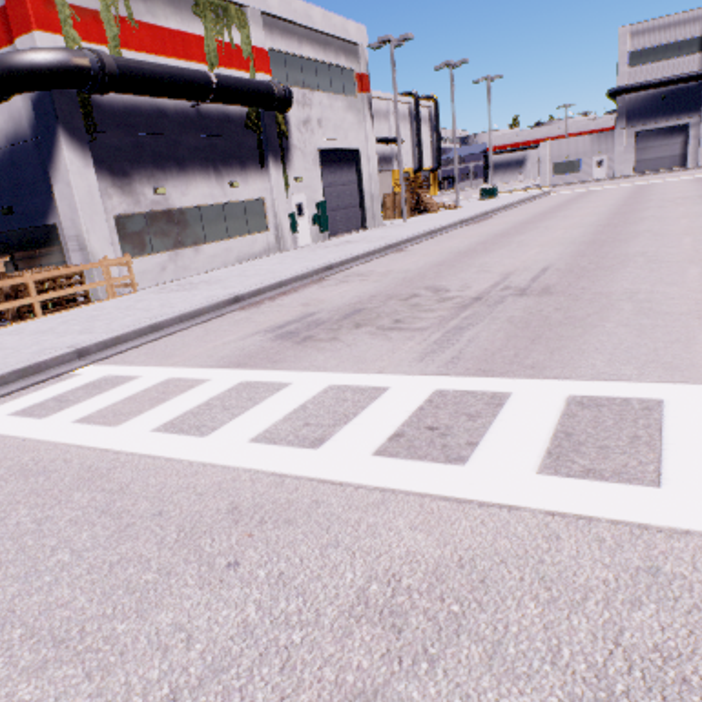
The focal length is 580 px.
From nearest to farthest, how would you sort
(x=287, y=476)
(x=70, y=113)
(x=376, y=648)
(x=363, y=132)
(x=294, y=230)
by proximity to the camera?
(x=376, y=648) < (x=287, y=476) < (x=70, y=113) < (x=294, y=230) < (x=363, y=132)

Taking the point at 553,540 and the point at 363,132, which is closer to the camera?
the point at 553,540

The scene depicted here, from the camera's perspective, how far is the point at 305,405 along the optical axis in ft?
22.3

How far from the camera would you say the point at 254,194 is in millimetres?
26125

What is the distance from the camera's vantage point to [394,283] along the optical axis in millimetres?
15149

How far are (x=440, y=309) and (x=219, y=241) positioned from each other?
15021 mm

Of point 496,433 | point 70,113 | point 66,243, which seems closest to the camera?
point 496,433

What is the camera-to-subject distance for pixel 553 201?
4239cm

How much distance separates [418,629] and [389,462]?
6.91 ft

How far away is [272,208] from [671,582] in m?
25.9

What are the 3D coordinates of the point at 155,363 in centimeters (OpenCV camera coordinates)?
(-334, 24, 971)

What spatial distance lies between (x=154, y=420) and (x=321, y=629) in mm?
4428

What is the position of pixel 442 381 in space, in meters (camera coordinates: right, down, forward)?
(1.07, 0.40, 7.10)

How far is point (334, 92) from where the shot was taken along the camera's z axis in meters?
32.9

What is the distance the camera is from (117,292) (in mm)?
18920

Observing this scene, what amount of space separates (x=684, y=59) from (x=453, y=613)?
78175 mm

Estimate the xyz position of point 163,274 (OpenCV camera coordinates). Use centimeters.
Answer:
(-689, -273, 2108)

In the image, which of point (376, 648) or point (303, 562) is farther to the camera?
point (303, 562)

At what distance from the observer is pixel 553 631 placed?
298 centimetres

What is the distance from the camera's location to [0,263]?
14343 millimetres

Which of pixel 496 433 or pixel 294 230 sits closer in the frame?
pixel 496 433

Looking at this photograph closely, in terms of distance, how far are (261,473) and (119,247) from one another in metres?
16.4

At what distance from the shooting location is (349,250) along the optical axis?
899 inches
